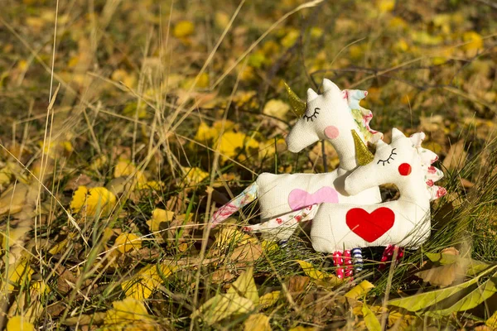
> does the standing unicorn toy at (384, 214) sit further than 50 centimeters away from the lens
yep
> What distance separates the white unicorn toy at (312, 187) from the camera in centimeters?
approx. 120.3 centimeters
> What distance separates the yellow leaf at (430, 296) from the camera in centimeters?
approx. 113.7 centimeters
